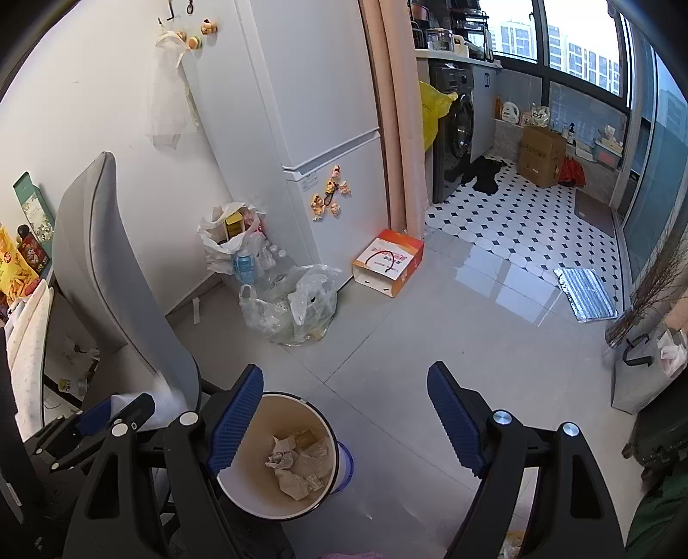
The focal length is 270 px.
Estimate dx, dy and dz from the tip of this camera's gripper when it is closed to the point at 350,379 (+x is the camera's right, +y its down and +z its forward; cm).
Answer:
(2.2, 25.1, 74.4)

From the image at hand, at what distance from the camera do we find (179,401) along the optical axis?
0.43m

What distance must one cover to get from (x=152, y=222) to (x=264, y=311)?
66.2cm

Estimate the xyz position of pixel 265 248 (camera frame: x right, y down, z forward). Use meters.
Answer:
(-0.304, -0.182, 0.991)

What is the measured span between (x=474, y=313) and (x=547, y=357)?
1.188ft

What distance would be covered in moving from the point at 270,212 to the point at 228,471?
857 mm

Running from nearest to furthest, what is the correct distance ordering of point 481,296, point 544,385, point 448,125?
point 544,385, point 481,296, point 448,125

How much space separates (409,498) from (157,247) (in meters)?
1.36

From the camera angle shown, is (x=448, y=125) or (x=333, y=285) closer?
(x=333, y=285)

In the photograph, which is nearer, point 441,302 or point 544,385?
point 544,385

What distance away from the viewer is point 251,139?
2.267 ft

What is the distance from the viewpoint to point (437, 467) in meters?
0.63

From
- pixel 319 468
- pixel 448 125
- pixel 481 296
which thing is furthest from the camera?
pixel 448 125

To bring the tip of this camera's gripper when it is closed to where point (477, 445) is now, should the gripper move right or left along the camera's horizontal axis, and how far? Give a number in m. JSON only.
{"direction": "right", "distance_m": 0.037}

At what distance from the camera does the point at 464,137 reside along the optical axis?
129.4 centimetres

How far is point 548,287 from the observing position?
956 mm

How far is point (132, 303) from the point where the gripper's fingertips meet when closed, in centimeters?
39.1

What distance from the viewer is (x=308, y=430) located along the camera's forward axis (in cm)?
58.9

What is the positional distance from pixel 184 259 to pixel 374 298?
910 mm

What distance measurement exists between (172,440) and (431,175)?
4.986 ft

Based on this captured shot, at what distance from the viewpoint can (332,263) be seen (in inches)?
39.36

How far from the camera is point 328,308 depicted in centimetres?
92.6

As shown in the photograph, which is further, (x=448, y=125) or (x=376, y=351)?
(x=448, y=125)

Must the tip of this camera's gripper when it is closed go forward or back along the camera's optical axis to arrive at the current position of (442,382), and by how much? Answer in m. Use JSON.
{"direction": "back", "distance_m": 0.038}

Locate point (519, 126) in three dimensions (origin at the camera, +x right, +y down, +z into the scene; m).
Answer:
(1.507, -1.448, 1.545)

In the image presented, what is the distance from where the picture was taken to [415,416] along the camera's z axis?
752 mm

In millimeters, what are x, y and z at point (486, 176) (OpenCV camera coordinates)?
(1088, -904, 1650)
